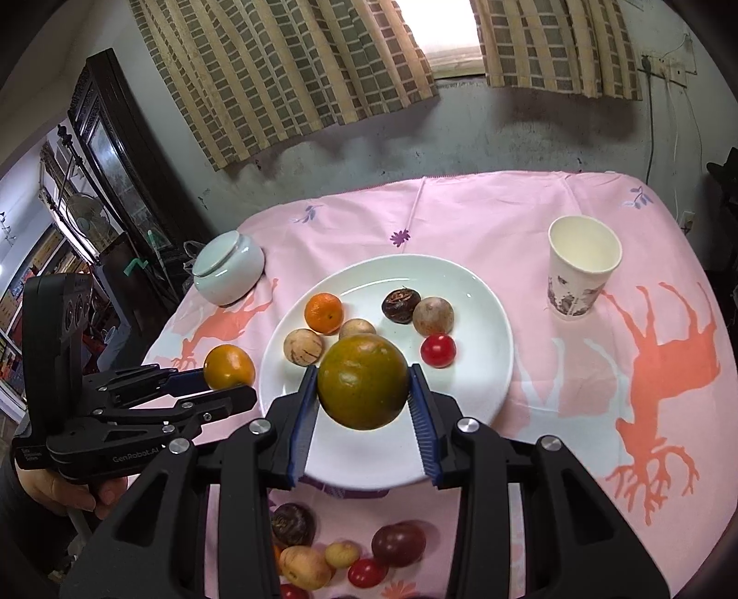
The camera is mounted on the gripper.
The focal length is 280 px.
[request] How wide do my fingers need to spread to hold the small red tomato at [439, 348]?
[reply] 32 millimetres.
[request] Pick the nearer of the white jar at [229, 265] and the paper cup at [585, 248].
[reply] The paper cup.
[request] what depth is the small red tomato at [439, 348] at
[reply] 240 millimetres.
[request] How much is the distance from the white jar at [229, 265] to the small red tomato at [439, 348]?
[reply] 352 millimetres.
